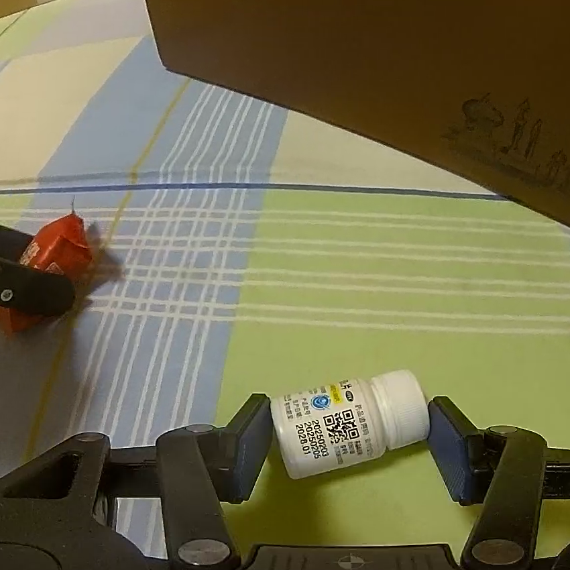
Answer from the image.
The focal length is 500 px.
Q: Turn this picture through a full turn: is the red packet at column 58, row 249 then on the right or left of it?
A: Left.
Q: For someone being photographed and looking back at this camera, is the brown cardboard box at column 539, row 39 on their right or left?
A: Left.
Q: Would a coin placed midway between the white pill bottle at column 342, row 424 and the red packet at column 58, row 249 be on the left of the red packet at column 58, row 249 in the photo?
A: No.
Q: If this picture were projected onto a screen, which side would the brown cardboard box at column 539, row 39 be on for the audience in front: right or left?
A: Right.
